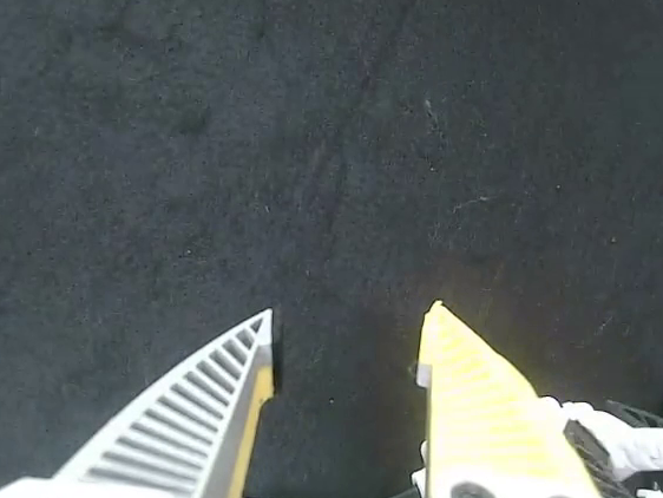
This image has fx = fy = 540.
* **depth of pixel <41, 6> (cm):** 21.6
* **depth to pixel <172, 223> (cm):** 20.0
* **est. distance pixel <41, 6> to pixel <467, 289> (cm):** 20.8
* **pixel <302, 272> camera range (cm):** 20.3
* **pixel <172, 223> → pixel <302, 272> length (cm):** 5.2
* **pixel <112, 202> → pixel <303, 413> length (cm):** 10.5
